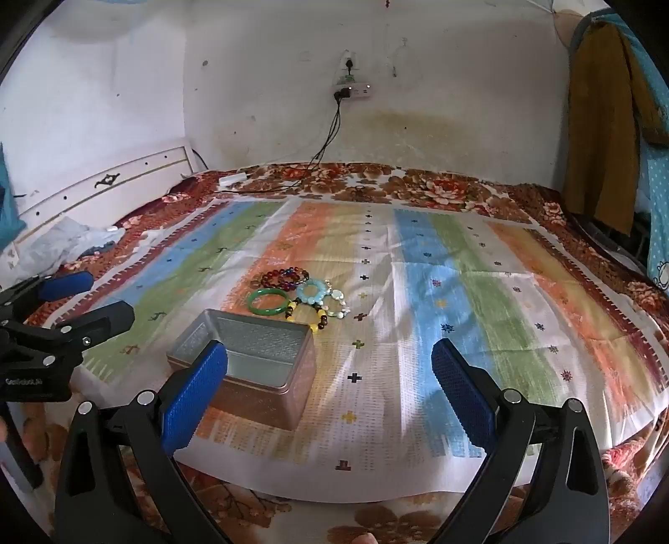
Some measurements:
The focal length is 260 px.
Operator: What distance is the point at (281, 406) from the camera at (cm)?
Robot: approx. 20.1 centimeters
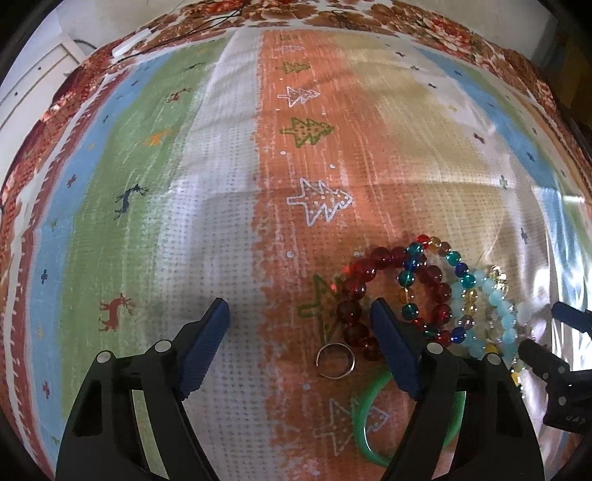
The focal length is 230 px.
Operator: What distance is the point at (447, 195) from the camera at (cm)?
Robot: approx. 14.5 centimeters
